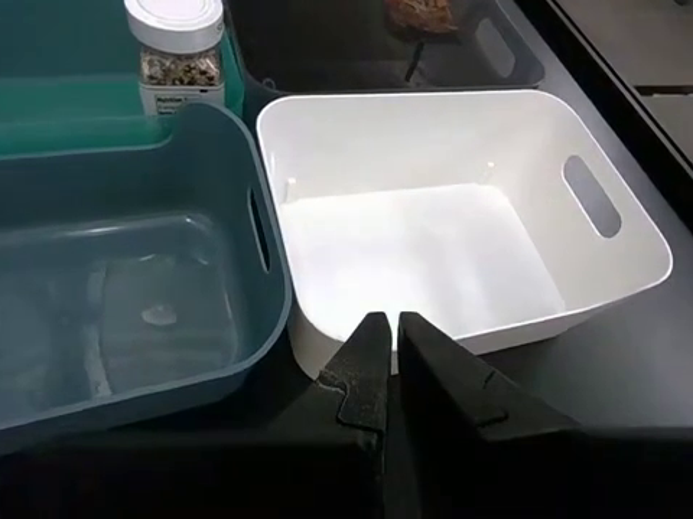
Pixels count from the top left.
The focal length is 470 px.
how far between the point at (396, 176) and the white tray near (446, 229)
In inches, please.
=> roughly 2.0 in
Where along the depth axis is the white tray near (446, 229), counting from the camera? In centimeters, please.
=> roughly 31.8 cm
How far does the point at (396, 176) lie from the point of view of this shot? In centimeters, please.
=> roughly 31.3 cm
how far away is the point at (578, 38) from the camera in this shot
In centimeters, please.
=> roughly 46.4 cm
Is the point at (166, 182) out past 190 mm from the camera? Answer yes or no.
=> yes
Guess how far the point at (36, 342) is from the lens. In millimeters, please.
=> roughly 233 mm
